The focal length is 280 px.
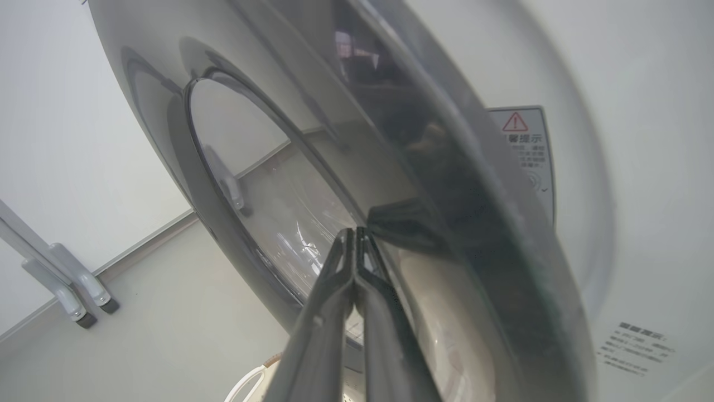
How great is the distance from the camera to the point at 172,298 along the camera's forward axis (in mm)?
784

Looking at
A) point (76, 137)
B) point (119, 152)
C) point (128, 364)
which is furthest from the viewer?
point (119, 152)

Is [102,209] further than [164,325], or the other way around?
[102,209]

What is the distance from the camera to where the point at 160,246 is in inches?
38.72

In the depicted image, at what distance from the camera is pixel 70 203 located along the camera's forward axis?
88.0cm

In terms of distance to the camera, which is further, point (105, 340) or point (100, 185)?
point (100, 185)

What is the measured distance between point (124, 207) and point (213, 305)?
0.597m

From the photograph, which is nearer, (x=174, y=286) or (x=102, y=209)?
(x=174, y=286)

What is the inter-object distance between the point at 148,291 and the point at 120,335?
0.137 metres

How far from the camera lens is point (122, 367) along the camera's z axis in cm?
63.5

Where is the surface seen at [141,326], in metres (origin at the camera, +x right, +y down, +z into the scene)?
(-0.569, 0.332, 0.720)

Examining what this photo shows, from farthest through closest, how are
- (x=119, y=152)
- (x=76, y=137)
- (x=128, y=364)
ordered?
(x=119, y=152), (x=76, y=137), (x=128, y=364)

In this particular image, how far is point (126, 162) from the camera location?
93.0 cm

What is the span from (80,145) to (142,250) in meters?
0.385

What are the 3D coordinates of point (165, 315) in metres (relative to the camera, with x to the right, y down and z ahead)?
(-0.515, 0.309, 0.743)

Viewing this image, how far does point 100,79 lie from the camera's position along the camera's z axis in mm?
761

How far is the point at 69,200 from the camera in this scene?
0.875 m

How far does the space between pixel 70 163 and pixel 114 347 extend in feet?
1.909

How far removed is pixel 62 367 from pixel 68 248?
0.432 meters

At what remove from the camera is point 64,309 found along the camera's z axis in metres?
0.761

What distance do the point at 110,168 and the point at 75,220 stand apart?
0.733 ft

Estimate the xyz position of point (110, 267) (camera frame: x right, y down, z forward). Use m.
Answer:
(-0.825, 0.222, 0.908)

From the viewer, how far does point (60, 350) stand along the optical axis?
681 millimetres
